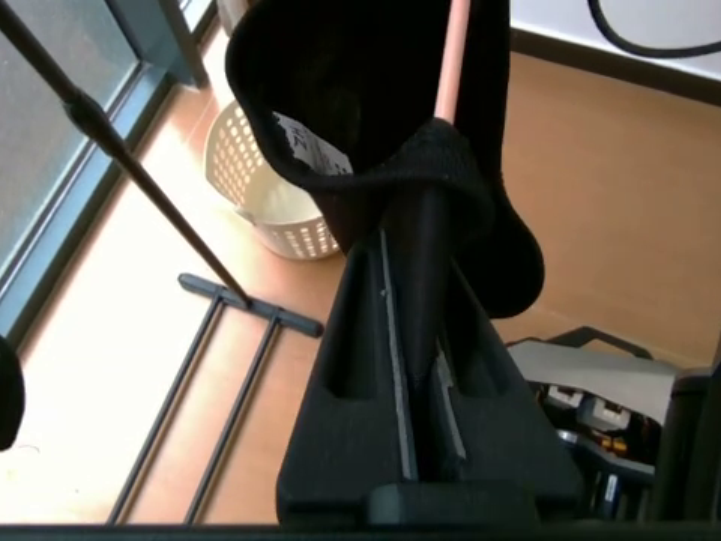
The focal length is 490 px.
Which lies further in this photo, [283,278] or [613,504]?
[283,278]

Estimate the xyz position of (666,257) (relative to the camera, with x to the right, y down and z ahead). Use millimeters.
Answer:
(823, -34, 1305)

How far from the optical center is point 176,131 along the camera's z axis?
1.519 m

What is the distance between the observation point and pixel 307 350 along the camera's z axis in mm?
1256

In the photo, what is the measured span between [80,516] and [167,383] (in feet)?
1.163

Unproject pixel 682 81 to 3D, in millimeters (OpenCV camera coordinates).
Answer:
(950, -556, 1424)

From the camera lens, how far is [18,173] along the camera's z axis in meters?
1.230

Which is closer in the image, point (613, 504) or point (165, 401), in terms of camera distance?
point (613, 504)

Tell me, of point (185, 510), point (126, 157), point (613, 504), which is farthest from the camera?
point (185, 510)

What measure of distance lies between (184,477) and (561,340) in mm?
937

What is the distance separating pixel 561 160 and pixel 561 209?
163mm

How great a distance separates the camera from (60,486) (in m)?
1.189

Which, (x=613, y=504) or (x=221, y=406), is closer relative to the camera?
(x=613, y=504)

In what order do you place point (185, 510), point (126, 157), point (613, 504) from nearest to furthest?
point (126, 157)
point (613, 504)
point (185, 510)

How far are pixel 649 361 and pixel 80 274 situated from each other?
1434 mm

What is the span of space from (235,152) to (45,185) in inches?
22.11

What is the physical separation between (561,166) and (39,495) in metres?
1.626

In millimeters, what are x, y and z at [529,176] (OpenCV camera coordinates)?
(487, -271, 1405)

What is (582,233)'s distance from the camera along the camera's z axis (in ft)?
4.390

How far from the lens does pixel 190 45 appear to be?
1455 mm

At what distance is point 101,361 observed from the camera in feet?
4.215

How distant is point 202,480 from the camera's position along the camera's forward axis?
3.796 ft

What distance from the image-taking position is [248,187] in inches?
51.70
